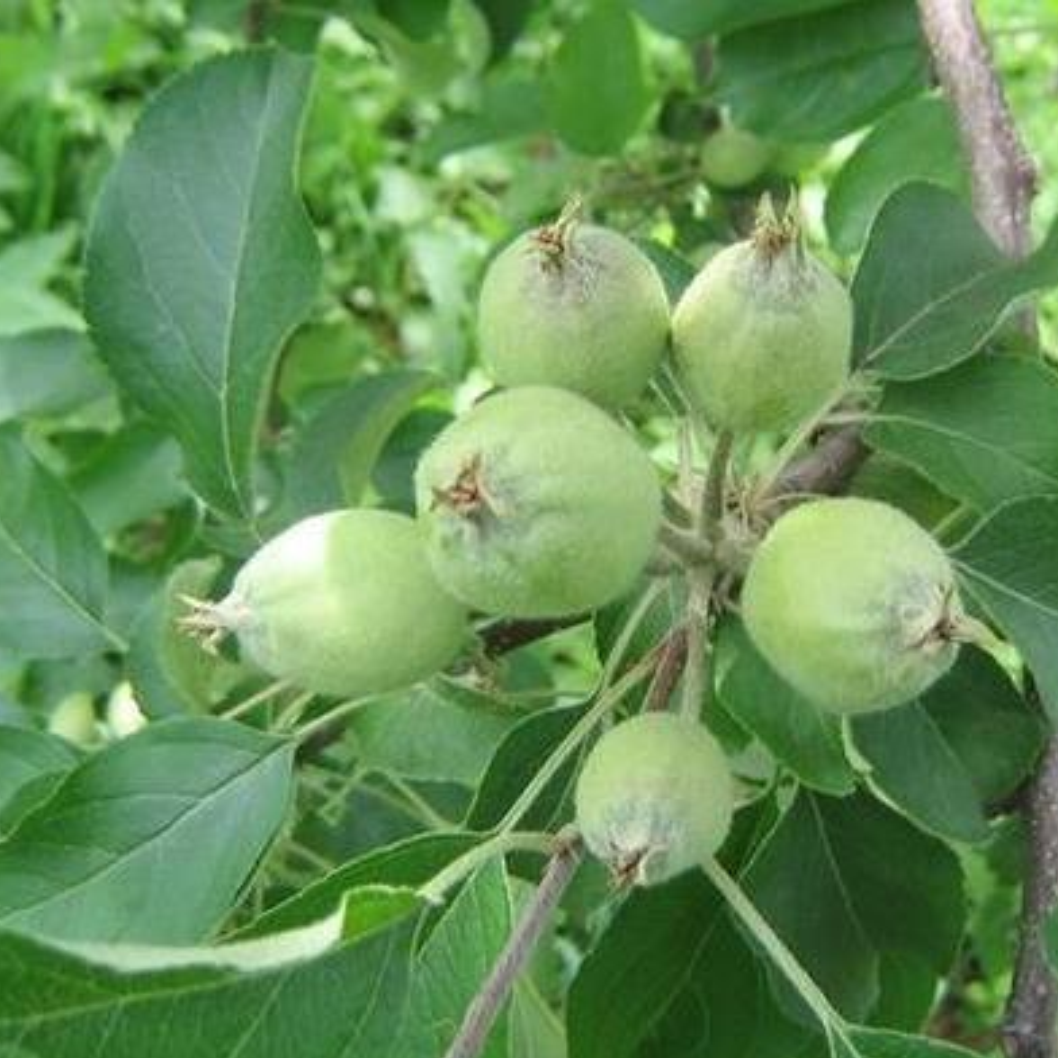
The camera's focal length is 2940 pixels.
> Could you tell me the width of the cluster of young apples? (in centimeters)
8.1 centimeters
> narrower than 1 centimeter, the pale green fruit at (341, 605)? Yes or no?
No
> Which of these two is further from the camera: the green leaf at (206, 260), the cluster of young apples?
The green leaf
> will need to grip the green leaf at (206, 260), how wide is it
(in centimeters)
3.0 centimeters
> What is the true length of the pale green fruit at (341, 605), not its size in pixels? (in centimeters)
3.0 centimeters
